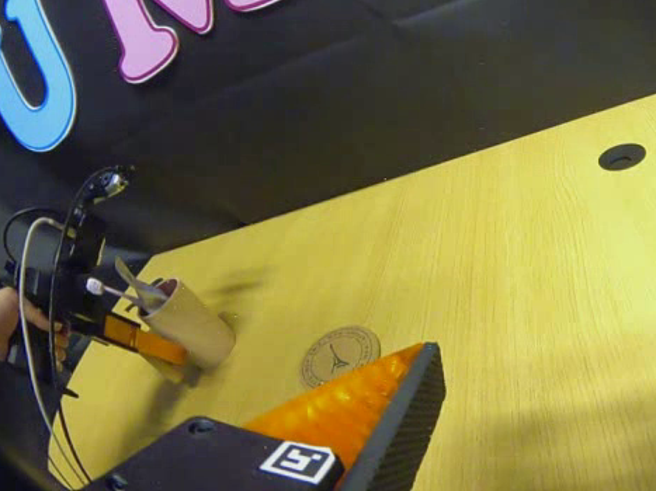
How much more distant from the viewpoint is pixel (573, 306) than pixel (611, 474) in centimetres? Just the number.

10.3

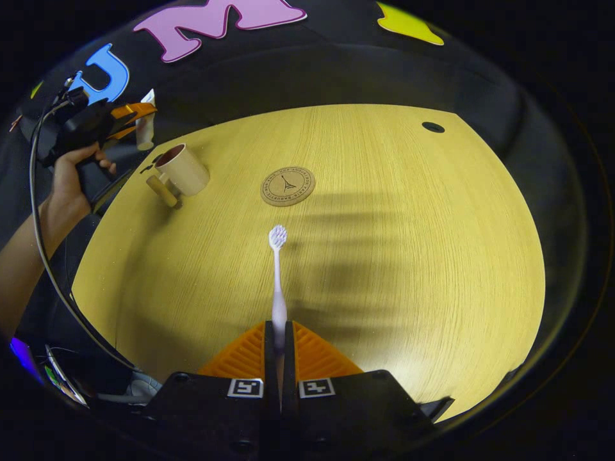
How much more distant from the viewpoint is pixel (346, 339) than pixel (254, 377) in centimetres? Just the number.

11.8

